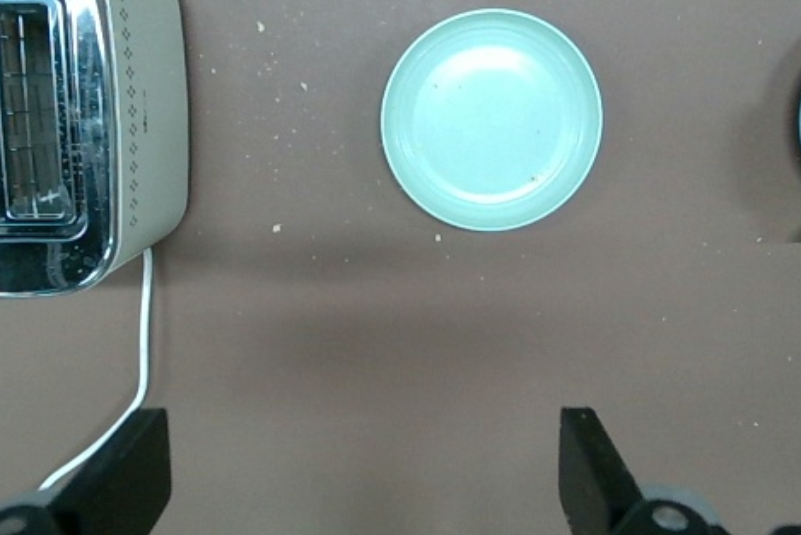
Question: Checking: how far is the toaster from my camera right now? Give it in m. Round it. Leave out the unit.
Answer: 0.44

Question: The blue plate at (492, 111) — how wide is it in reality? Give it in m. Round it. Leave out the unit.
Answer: 0.20

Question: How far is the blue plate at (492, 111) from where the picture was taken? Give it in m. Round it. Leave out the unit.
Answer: 0.61

